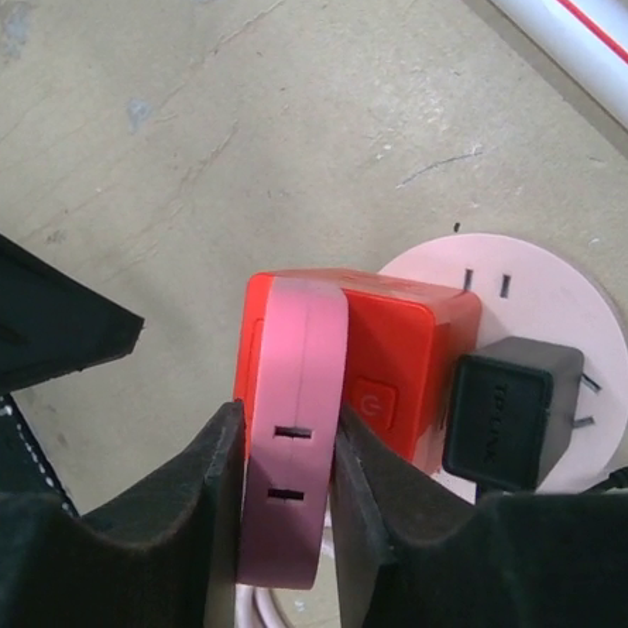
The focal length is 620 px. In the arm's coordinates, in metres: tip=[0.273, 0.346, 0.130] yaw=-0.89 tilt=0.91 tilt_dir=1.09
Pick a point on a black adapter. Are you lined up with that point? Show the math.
Black adapter: pixel (514, 395)
Where the gripper would land if lowered straight down: (419, 360)
Offset right in the image ≈ 0.047 m
Offset up in the image ≈ -0.001 m
Image right, in the arm's axes = (cos(yaw), sin(yaw)) = (cos(-0.89), sin(-0.89)) = (0.629, -0.777)
Image up, in the arm's axes = (-sin(yaw), cos(yaw)) = (0.777, 0.629)
Move = offset right × image right + offset up × image up = 0.047 × (0.629, -0.777) + (-0.001) × (0.777, 0.629) = (0.029, -0.037) m
Target = tip + move = (0.273, 0.346) + (0.029, -0.037) = (0.302, 0.309) m
Length of the move = √(0.029² + (-0.037)²) = 0.047 m
Lined up (within 0.02 m)? 0.047 ≥ 0.02, so no
